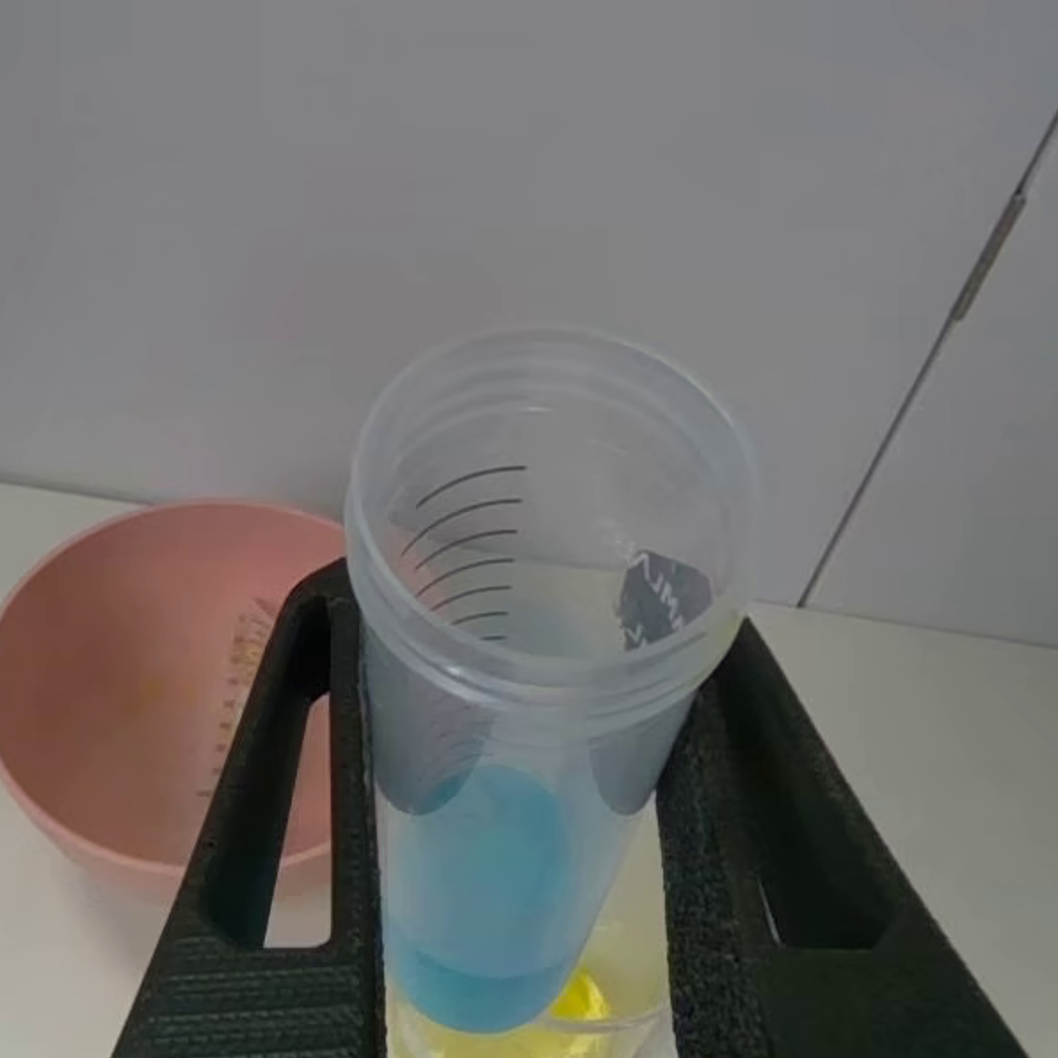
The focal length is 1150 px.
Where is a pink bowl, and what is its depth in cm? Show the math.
Pixel: (120, 619)
Opposite edges: (46, 832), (209, 502)
Span in the image = √((209 − 46)² + (832 − 502)²) = 368 px
True span ≈ 12.8 cm
Distance from the camera = focal length × true span ÷ span in the image = 1150 × 12.8 ÷ 368 = 40.0 cm
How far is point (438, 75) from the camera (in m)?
0.35
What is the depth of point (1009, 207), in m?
0.36
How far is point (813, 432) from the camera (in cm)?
44.1
